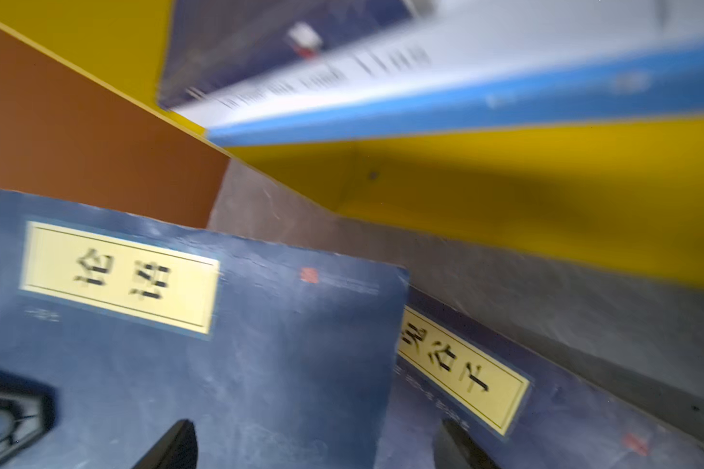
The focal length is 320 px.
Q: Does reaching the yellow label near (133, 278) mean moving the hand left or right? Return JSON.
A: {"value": "left"}
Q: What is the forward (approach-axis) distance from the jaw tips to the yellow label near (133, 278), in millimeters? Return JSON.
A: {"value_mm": 62}
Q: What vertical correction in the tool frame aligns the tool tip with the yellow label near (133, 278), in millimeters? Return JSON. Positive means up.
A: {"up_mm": 13}
